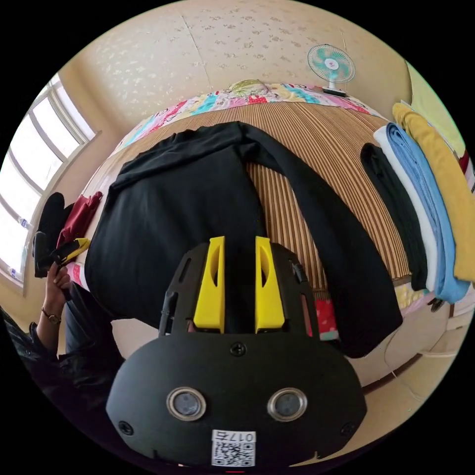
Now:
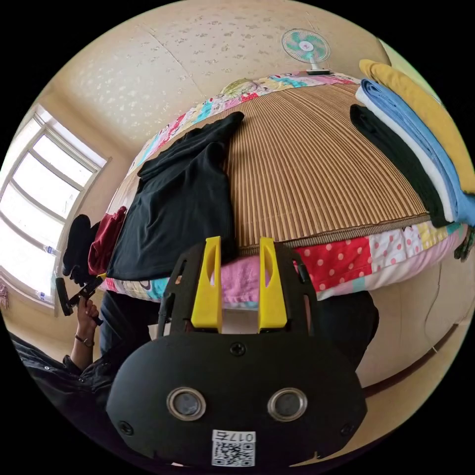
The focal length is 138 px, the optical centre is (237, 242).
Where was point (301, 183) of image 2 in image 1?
[292, 218]
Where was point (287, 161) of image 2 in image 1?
[282, 186]
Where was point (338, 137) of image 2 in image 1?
[341, 169]
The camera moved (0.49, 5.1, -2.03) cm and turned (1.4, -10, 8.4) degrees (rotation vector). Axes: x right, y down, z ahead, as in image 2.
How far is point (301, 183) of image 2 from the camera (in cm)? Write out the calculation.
In image 1: (292, 218)
Lens distortion: too large to triangulate
Depth ≈ 19.8 cm
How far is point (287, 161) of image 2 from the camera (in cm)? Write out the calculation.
In image 1: (282, 186)
Lens distortion: too large to triangulate
Depth ≈ 22.9 cm
